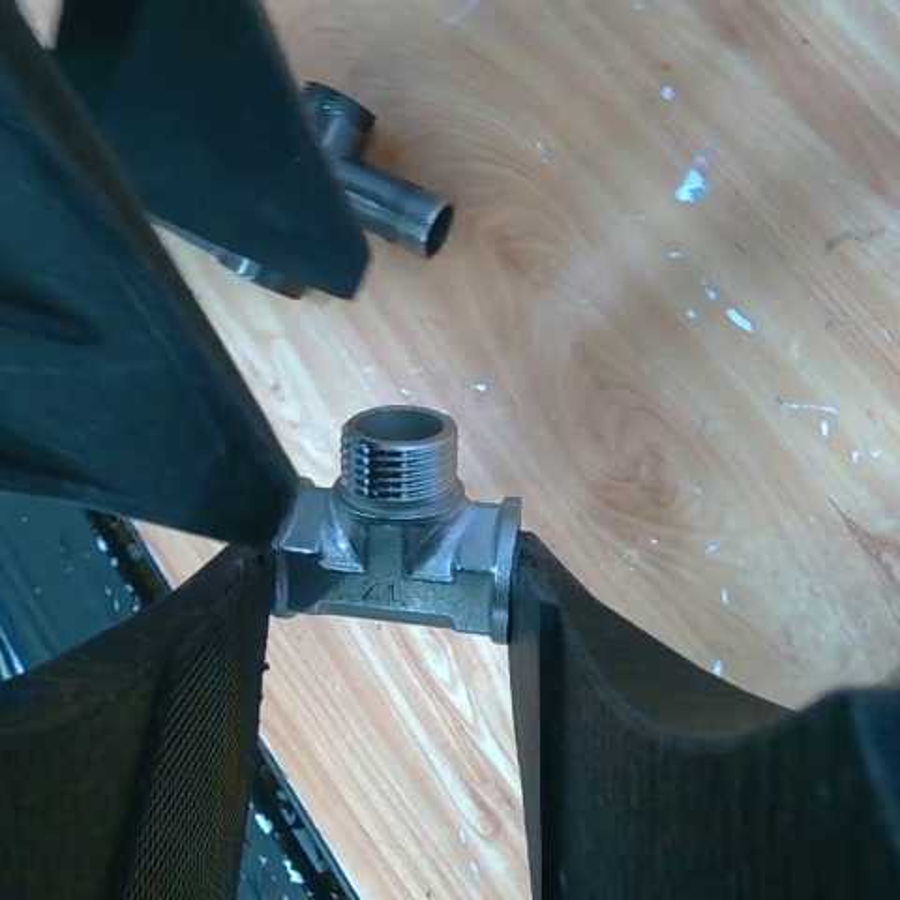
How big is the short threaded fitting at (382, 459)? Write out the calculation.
Actual span ≈ 1.9 cm
Opposite edges: (342, 459), (456, 459)
Apparent span = 456 − 342 = 114 px
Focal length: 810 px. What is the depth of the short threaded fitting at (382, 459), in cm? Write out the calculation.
Distance from the camera = focal length × actual span ÷ apparent span = 810 × 1.9 ÷ 114 = 13.5 cm
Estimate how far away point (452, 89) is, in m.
0.26
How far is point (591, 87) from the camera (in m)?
0.24
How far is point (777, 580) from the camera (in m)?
0.23
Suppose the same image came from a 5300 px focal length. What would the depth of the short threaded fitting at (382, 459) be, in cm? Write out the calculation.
Distance from the camera = focal length × actual span ÷ apparent span = 5300 × 1.9 ÷ 114 = 88.3 cm
